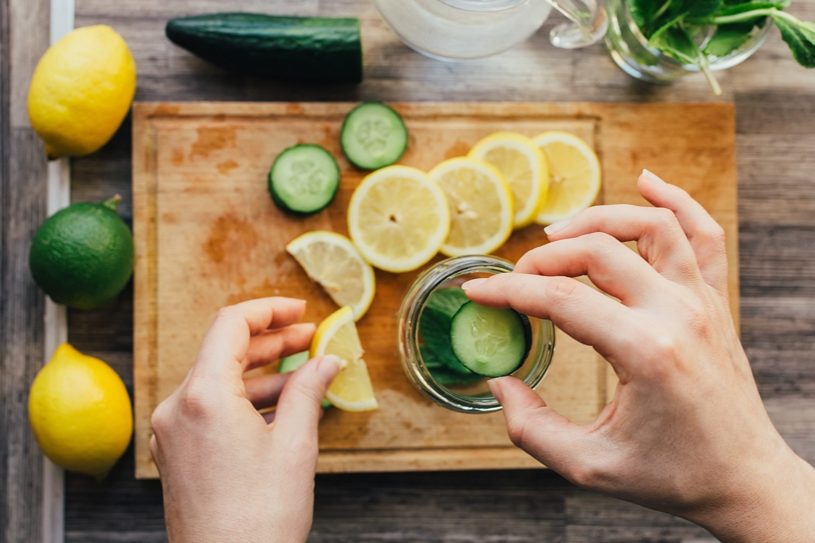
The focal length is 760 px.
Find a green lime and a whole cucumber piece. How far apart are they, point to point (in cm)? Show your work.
Green lime: at (82, 255), depth ~ 43.2 cm
Whole cucumber piece: at (274, 45), depth ~ 46.3 cm
Offset in the image plane ~ 16.5 cm
Depth offset = 46.3 - 43.2 = 3.1 cm
Total distance = sqrt(offset in the image plane**2 + depth offset**2) = sqrt(16.5**2 + 3.1**2) = 16.8 cm
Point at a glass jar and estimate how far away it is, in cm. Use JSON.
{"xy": [412, 336], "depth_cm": 40.4}
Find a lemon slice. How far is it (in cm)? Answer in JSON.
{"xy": [398, 218], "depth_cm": 45.6}
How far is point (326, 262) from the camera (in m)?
0.463
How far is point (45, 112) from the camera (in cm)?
44.3
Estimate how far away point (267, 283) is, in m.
0.470
